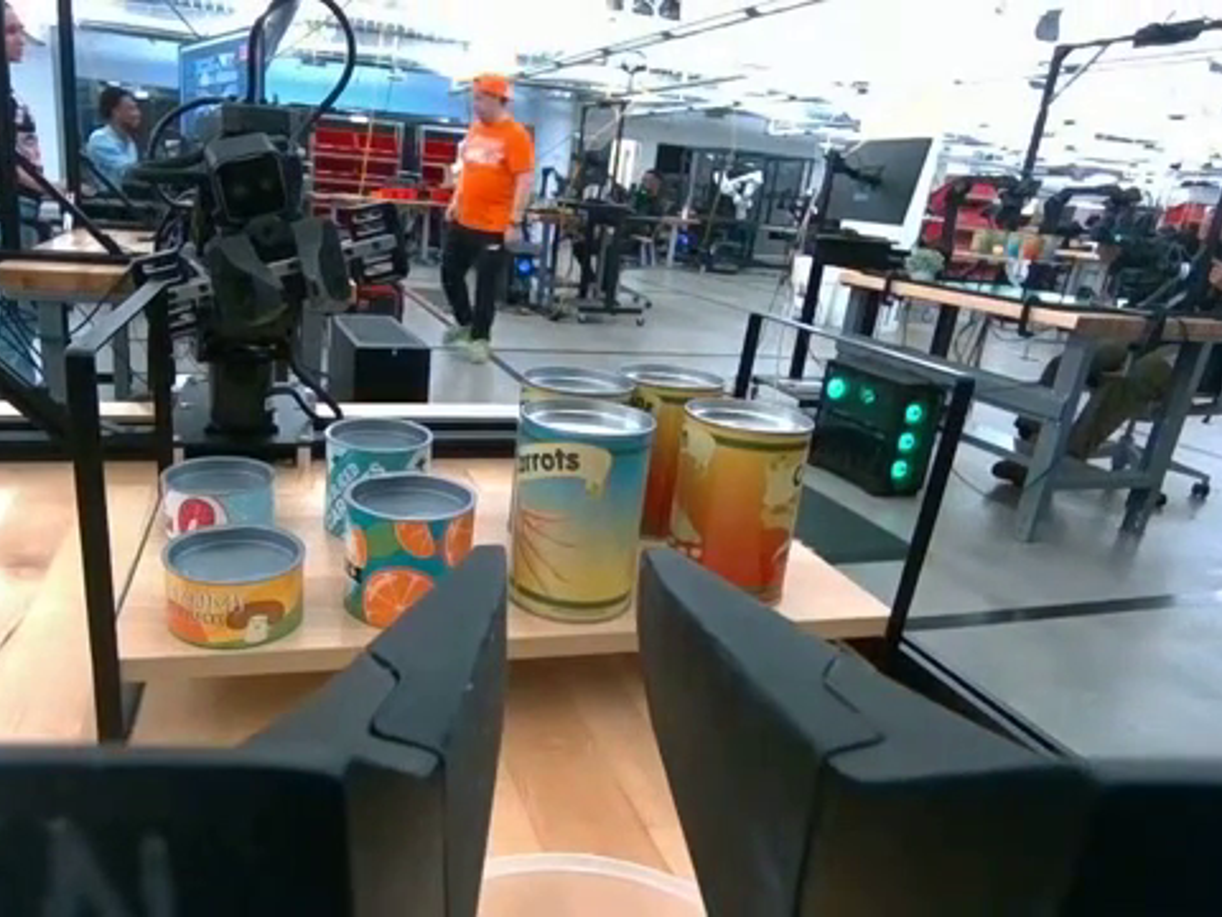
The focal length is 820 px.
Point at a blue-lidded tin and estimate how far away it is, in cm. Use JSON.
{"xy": [215, 487], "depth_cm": 47.5}
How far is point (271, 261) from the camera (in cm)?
55.9
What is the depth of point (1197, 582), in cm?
280.0
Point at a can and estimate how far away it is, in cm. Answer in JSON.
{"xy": [581, 436], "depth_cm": 38.6}
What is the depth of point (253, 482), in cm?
48.6
